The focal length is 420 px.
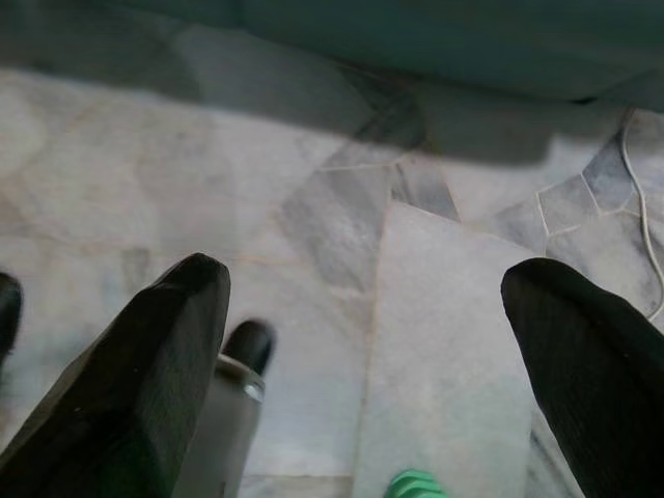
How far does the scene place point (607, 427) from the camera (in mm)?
66

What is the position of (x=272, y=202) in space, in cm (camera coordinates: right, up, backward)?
(-9.3, 6.6, -64.5)

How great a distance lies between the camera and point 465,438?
2.206ft

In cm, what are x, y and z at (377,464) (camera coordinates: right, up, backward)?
(6.8, -33.6, -64.6)

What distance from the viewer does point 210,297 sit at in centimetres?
8.7

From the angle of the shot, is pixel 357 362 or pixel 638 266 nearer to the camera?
pixel 357 362

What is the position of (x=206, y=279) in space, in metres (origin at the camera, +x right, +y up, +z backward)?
(-0.026, -0.007, -0.088)

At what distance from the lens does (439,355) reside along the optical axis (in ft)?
2.21

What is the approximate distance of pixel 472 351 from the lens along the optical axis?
0.68 metres

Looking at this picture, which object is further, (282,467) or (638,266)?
(638,266)

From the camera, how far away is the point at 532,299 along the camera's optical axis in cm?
9.0

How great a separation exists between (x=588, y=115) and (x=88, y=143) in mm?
838

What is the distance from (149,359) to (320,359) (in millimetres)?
601

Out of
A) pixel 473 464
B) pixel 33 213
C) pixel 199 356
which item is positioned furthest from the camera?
pixel 473 464

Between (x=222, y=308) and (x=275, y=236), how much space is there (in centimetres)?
54.7

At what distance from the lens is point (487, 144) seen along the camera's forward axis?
718 millimetres

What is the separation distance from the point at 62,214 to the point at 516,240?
704mm

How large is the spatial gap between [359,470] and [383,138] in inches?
20.47

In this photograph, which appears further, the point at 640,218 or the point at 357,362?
the point at 640,218

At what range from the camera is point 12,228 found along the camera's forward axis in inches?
22.86

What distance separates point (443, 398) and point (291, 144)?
46.9 cm

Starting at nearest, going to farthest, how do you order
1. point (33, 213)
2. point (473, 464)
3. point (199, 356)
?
1. point (199, 356)
2. point (33, 213)
3. point (473, 464)

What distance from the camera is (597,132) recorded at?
0.76 meters
